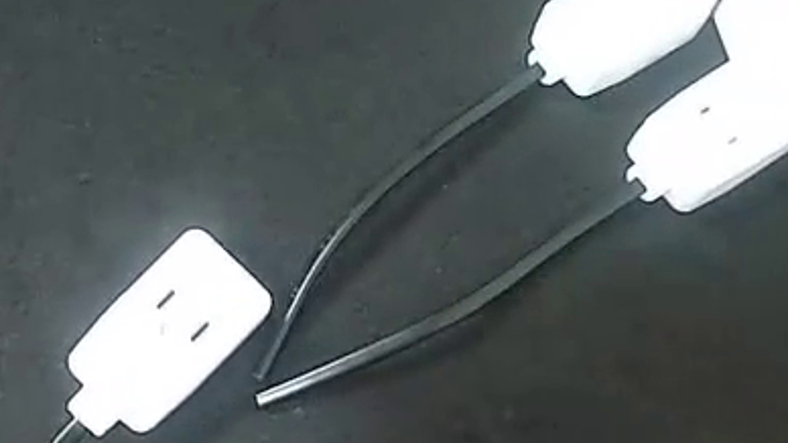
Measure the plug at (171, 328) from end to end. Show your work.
Real span ≈ 5.6 cm
Opposite edges: (79, 421), (237, 263)
Span in the image = √((237 − 79)² + (421 − 263)²) = 223 px
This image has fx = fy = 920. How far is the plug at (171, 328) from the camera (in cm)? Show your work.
Depth = focal length × real span / span in the image = 920 × 5.6 / 223 = 23.1 cm
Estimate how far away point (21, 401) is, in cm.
24.6
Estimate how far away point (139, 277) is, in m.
0.259
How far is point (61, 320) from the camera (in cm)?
25.4
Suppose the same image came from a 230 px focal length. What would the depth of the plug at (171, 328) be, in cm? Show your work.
Depth = focal length × real span / span in the image = 230 × 5.6 / 223 = 5.8 cm
